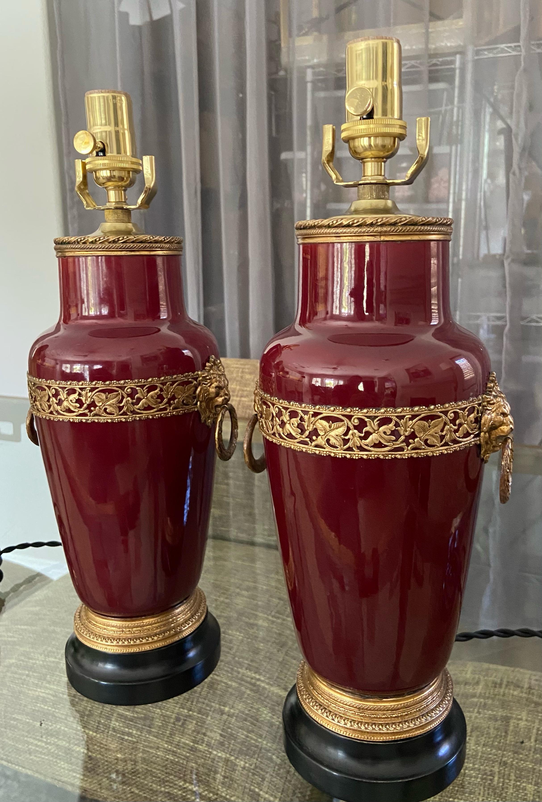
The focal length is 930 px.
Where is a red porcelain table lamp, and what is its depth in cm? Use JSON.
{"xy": [128, 437], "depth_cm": 63.6}
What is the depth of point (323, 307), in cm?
56.4
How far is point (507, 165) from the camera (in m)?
0.821
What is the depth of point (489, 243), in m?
0.847
